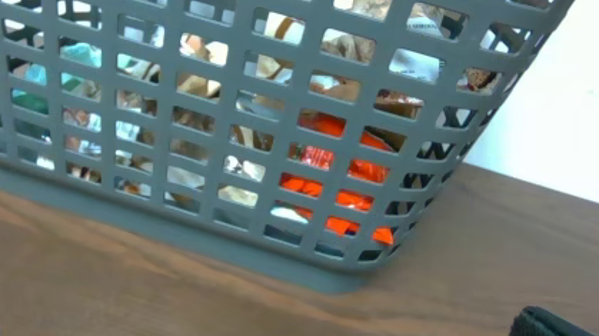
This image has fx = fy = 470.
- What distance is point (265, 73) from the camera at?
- Estimated at 10.3 inches.
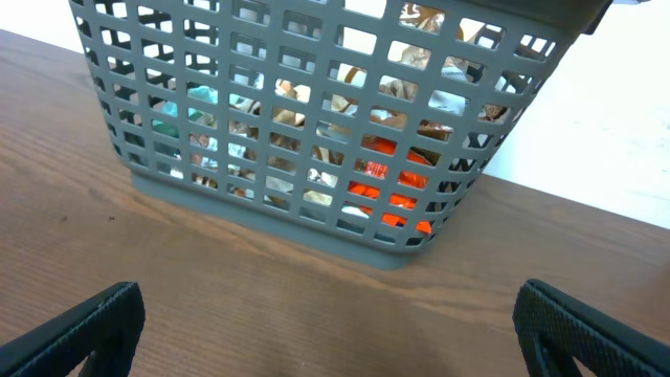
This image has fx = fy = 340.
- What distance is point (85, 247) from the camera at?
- Estimated at 11.6 inches.
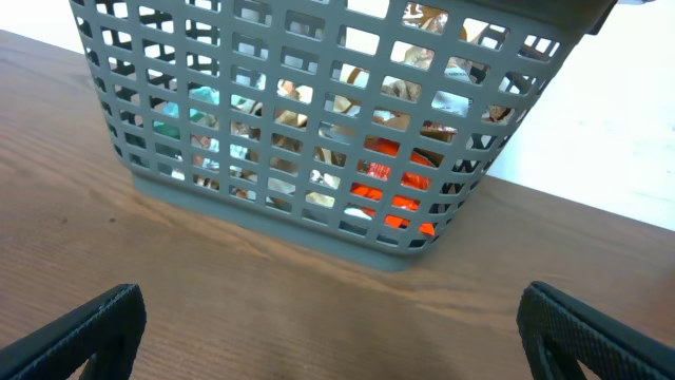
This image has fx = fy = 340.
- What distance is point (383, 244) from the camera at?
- Estimated at 12.6 inches.
